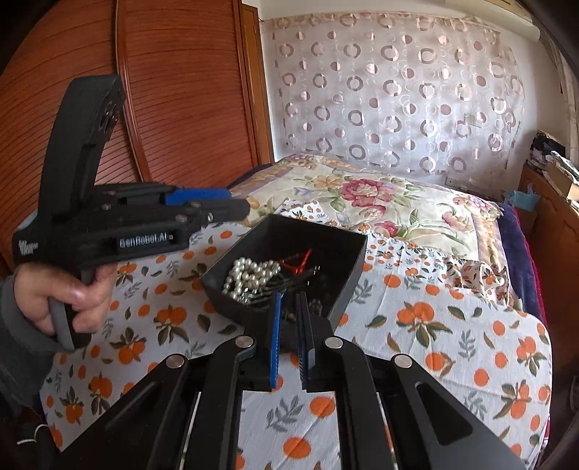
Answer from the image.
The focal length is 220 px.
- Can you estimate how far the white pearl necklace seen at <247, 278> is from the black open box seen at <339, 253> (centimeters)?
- Approximately 10.4 centimeters
